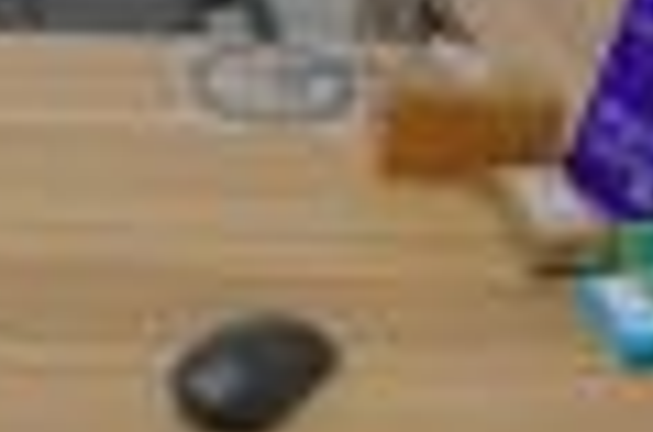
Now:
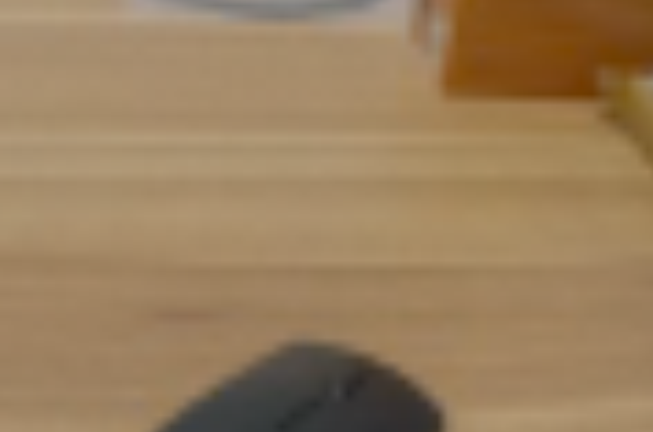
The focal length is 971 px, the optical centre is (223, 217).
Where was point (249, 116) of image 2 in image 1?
[253, 191]
